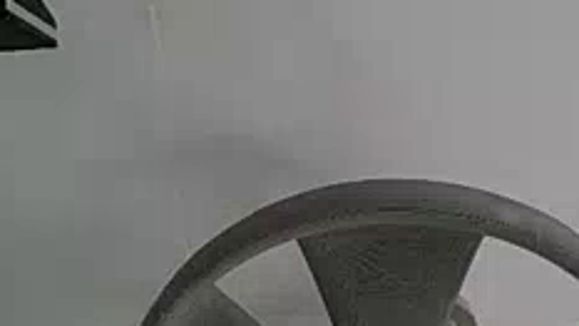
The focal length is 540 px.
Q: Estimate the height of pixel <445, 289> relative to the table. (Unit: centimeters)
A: 20.1 cm
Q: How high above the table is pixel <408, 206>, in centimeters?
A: 21.3 cm
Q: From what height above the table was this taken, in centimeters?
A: 42.4 cm
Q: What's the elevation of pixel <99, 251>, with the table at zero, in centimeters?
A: 0.0 cm
